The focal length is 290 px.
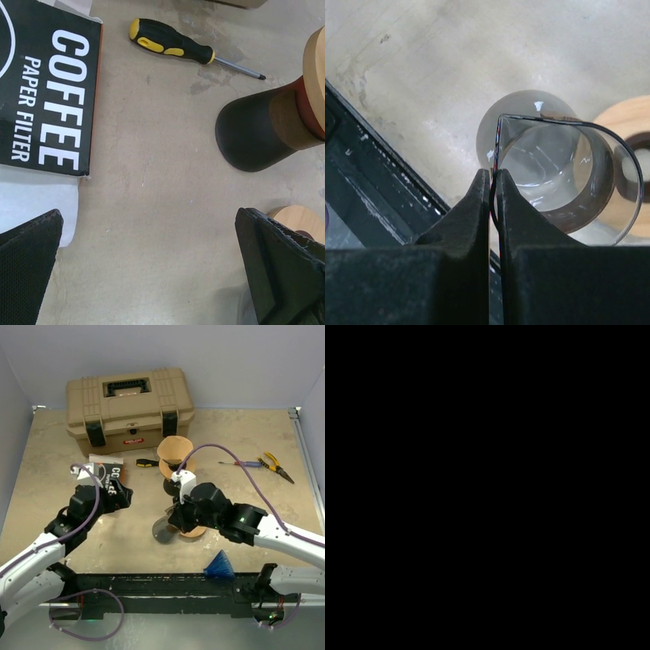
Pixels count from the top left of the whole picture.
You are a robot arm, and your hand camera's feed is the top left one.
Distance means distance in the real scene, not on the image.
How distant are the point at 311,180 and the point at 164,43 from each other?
273 mm

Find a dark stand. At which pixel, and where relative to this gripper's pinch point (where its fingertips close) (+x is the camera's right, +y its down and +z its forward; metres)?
[250,131], offset (0.095, -0.057, 0.147)

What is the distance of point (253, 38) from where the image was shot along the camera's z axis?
0.407 m

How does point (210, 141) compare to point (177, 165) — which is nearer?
point (177, 165)

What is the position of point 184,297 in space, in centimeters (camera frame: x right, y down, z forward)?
(2.1, 13.0, 27.7)

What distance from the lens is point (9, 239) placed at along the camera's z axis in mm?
98

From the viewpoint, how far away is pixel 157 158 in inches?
11.63

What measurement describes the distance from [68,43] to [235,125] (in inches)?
7.17

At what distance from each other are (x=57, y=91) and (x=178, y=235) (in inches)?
6.75

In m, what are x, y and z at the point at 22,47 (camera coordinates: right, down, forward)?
(-0.098, -0.081, 0.206)

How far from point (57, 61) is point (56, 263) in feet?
0.511

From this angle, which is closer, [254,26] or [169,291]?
[169,291]

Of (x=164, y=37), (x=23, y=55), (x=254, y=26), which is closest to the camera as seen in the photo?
(x=23, y=55)

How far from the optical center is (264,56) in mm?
410

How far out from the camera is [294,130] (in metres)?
0.259

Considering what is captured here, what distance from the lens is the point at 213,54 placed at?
13.26 inches

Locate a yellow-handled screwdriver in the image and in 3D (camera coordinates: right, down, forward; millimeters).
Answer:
(172, 42), at (10, -126, 306)

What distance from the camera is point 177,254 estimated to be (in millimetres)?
283

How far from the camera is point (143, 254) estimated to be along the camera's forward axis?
0.876 feet
